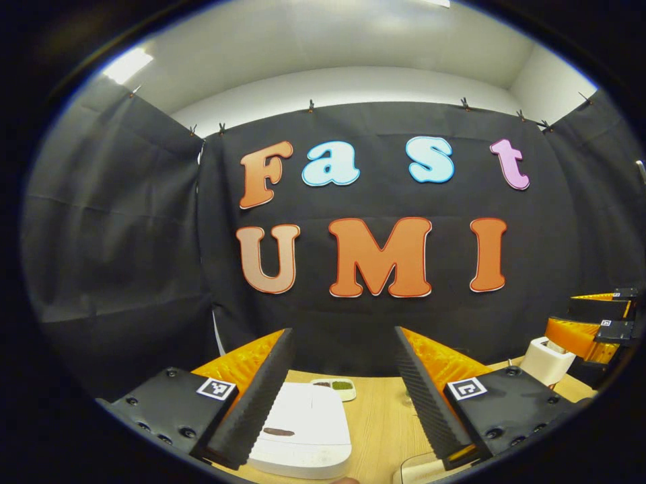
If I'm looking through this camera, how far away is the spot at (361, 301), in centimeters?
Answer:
Its depth is about 71.9 cm.
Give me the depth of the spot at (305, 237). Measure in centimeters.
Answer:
Estimated at 80.4 cm.
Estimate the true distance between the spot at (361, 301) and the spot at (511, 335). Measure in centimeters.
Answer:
I'd say 63.9 cm.
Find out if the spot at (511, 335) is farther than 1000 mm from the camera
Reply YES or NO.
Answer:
NO
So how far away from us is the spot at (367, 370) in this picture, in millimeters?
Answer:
Approximately 703 mm.
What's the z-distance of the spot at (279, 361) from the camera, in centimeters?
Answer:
Close to 10.9 cm.
